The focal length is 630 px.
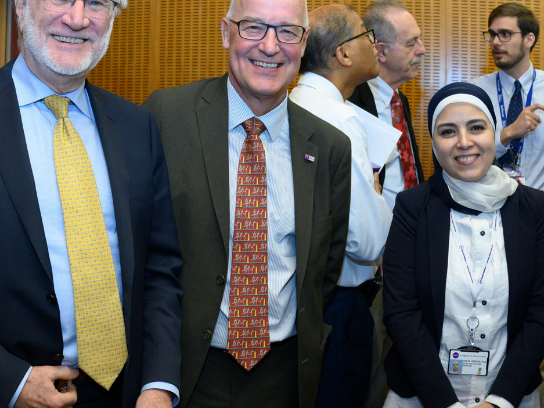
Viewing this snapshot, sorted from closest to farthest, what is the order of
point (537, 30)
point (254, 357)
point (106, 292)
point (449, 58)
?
point (106, 292), point (254, 357), point (537, 30), point (449, 58)

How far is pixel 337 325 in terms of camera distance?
2.32 m

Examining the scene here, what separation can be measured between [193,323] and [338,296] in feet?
2.47

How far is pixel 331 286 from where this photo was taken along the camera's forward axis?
2.12 m

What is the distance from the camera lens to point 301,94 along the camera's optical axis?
264cm

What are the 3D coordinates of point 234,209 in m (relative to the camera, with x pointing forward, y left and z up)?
(1.88, 0.11, -0.02)

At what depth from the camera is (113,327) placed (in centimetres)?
152

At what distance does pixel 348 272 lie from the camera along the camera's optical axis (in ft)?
7.90

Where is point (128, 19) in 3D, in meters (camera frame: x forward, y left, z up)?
(7.08, 1.63, 2.10)

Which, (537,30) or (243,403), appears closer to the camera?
(243,403)

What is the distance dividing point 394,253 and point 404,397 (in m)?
0.46

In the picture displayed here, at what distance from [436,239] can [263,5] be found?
0.91m

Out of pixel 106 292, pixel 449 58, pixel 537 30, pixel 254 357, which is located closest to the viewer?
pixel 106 292

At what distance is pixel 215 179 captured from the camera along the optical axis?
72.2 inches

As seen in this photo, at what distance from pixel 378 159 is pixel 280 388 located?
3.80 ft

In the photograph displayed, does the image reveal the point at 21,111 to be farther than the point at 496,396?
No

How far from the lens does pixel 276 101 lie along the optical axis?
2.00 m

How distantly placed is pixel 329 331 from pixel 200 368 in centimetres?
48

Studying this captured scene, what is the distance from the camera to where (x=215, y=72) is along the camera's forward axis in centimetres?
692

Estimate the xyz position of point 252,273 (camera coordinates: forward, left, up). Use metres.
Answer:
(1.86, 0.06, -0.20)

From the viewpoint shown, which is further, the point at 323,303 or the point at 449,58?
the point at 449,58

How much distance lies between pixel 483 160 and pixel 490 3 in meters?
5.10

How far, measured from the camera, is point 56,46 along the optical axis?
152 centimetres
